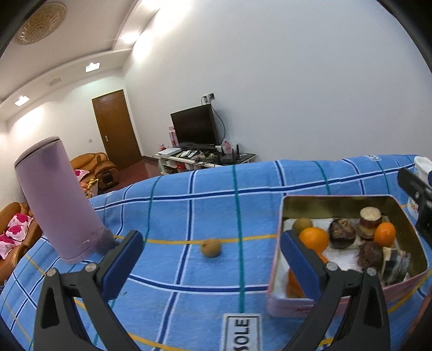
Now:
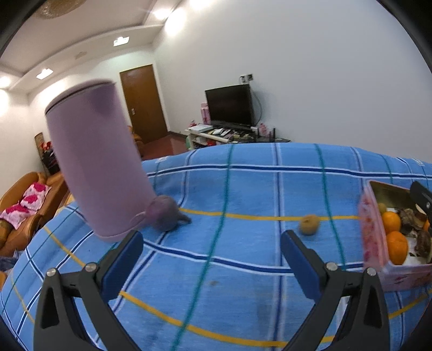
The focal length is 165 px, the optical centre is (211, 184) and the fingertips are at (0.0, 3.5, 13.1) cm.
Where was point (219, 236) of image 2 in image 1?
[138, 258]
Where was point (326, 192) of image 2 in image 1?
[240, 214]
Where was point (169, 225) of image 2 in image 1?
[104, 250]
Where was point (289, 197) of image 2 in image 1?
[200, 222]
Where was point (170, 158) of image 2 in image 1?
[113, 193]
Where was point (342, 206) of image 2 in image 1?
[259, 225]
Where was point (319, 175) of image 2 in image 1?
[232, 197]
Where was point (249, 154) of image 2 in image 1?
[168, 185]
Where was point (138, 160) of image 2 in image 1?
[85, 198]
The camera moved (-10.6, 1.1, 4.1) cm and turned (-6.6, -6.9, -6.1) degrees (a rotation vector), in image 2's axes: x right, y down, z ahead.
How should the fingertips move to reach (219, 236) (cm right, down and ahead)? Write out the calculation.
Match in image 1: (138, 258)
Lens distortion: too large to triangulate
Estimated depth: about 20.2 cm
Right of the camera: about 1.0 cm
Down from the camera: about 6.6 cm
Offset = (right, down, depth) - fingertips = (1.0, 6.6, 20.2) - (0.0, 3.5, 13.1) = (1.0, 3.1, 7.1) cm
Between the fingers? no
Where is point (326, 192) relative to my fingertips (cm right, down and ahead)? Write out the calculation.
Match in image 1: (240, 214)
Lens distortion: too large to triangulate
Estimated depth: about 20.8 cm
Right of the camera: about 17.7 cm
Down from the camera: about 1.2 cm
Offset = (right, down, depth) - fingertips = (17.7, 1.2, 20.8) - (0.0, 3.5, 13.1) = (17.7, -2.3, 7.7) cm
Between the fingers? no
